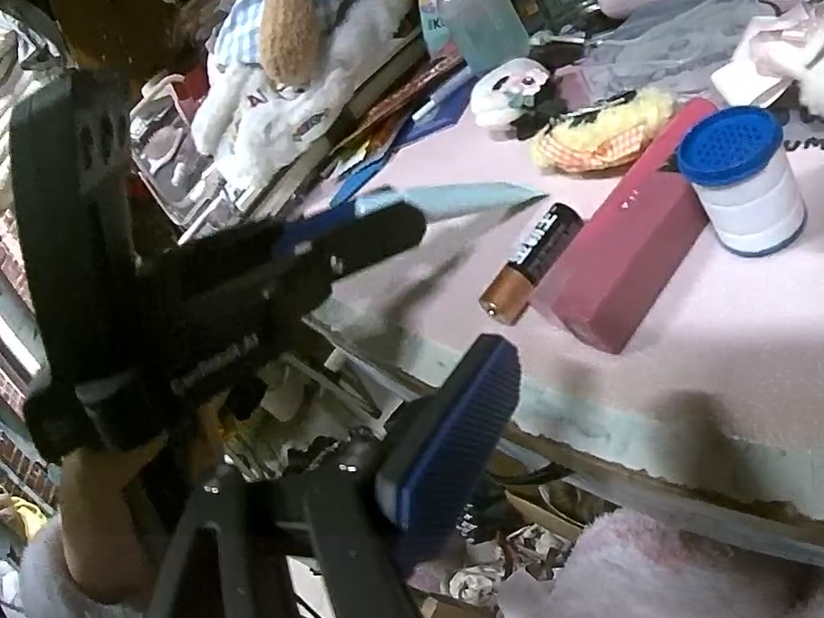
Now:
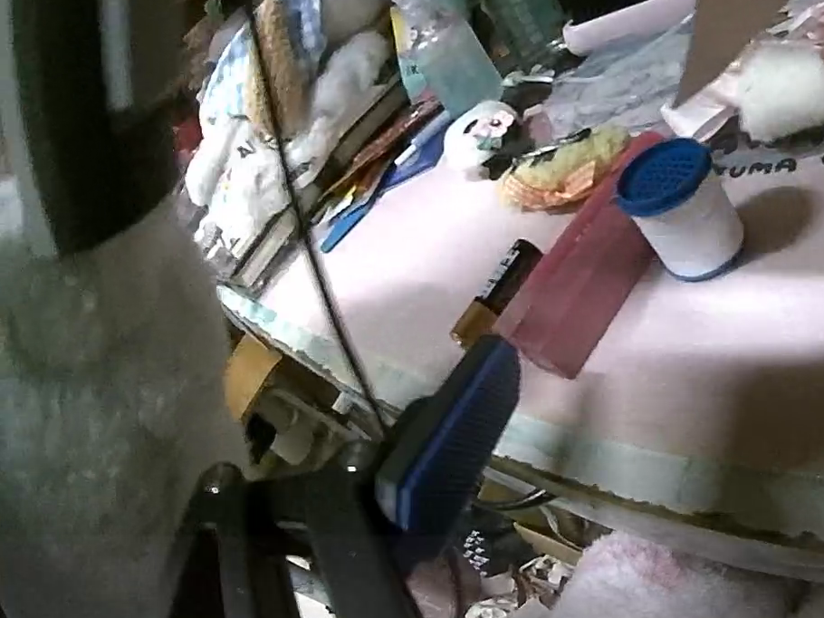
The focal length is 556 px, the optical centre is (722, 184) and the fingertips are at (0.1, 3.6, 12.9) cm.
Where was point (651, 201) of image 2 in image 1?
[716, 170]
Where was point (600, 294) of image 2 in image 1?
[651, 264]
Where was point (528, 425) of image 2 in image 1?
[564, 401]
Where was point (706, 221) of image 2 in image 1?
[767, 194]
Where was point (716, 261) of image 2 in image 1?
[776, 237]
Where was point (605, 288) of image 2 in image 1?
[656, 259]
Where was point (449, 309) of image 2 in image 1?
[477, 274]
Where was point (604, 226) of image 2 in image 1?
[656, 194]
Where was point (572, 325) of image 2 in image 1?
[621, 296]
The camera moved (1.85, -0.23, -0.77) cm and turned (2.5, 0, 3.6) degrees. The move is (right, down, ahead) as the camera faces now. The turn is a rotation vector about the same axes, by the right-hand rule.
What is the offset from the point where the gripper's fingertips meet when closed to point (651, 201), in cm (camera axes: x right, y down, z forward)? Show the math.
Match in image 1: (716, 170)
Lens distortion: small
Without the rotation = (716, 170) rotated by (-2.5, 0, -3.6) degrees = (716, 195)
Parallax in x = 716 − 651 = 65 px
Pixels from centre = 716 − 722 = -6 px
Depth = (focal length × move right − pixels from centre × move ahead) ÷ parallax = (556 × 1.85 − (-6) × (-0.77)) ÷ 65 = (1028.6 − 4.62) ÷ 65 = 1023.98 ÷ 65 = 15.8 cm
Right of the camera = (x − centre x) × depth ÷ focal length = (651 − 722) × 15.8 ÷ 556 = -2.0 cm
Down from the camera = (y − centre y) × depth ÷ focal length = (201 − 184) × 15.8 ÷ 556 = 0.5 cm
Offset = (right, down, depth) − fingertips = (-2.0, 0.5, 15.8) − (0.1, 3.6, 12.9) = (-2.1, -3.1, 2.9) cm
If I closed now, would that point be between the fingertips? no
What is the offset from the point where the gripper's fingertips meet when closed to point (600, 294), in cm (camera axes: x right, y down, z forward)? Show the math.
Match in image 1: (651, 264)
Lens distortion: small
Without the rotation = (651, 264) rotated by (-2.5, 0, -3.6) degrees = (656, 293)
Parallax in x = 656 − 600 = 56 px
Pixels from centre = 656 − 722 = -66 px
Depth = (focal length × move right − pixels from centre × move ahead) ÷ parallax = (556 × 1.85 − (-66) × (-0.77)) ÷ 56 = (1028.6 − 50.82) ÷ 56 = 977.78 ÷ 56 = 17.5 cm
Right of the camera ≈ -4.0 cm
Down from the camera ≈ 3.5 cm
Offset = (right, down, depth) − fingertips = (-4.0, 3.5, 17.5) − (0.1, 3.6, 12.9) = (-4.1, -0.1, 4.6) cm
If I closed now, would that point be between the fingertips? no
